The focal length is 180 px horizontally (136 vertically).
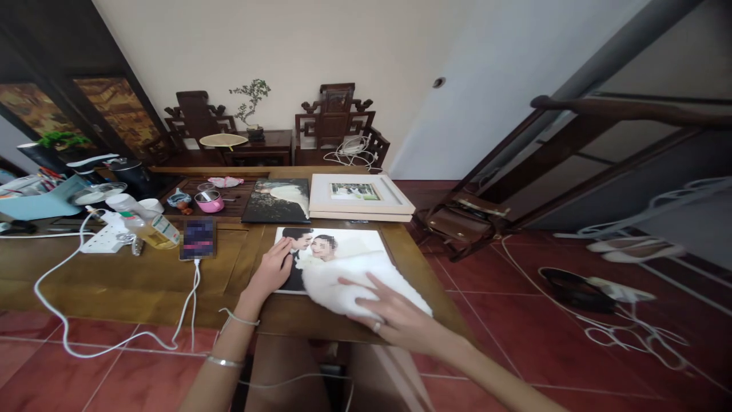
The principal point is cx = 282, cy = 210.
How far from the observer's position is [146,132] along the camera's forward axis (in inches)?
54.83

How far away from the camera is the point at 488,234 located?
3.011 feet

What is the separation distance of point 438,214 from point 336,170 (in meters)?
0.64

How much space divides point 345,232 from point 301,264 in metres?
0.16

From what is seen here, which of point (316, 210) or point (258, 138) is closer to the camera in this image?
point (316, 210)

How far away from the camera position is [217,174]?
85.1cm

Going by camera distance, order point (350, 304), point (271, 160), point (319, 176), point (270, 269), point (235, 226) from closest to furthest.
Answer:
point (350, 304) < point (270, 269) < point (235, 226) < point (319, 176) < point (271, 160)

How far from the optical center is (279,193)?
624 mm

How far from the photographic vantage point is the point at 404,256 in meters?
0.41

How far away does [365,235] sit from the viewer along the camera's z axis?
455 mm

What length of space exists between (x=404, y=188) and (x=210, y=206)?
2.46 meters

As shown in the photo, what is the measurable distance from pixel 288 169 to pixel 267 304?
2.208ft

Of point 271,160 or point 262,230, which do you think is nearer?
point 262,230

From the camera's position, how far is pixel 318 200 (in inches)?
20.31

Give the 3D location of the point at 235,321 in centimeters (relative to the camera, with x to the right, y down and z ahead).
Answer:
(-7.5, 23.2, 28.9)

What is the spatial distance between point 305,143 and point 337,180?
1.10 metres

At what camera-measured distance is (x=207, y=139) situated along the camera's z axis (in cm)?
119.1

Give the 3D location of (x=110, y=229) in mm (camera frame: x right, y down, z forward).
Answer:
(-490, 71, 520)

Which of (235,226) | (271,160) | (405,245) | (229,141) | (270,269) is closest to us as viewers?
(270,269)

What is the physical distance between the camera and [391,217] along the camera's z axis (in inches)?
18.81

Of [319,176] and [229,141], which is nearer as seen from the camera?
[319,176]

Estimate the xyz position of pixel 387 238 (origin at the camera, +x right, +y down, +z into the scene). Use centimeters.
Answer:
(26.7, 9.5, 46.4)

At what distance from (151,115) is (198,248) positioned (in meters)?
1.65
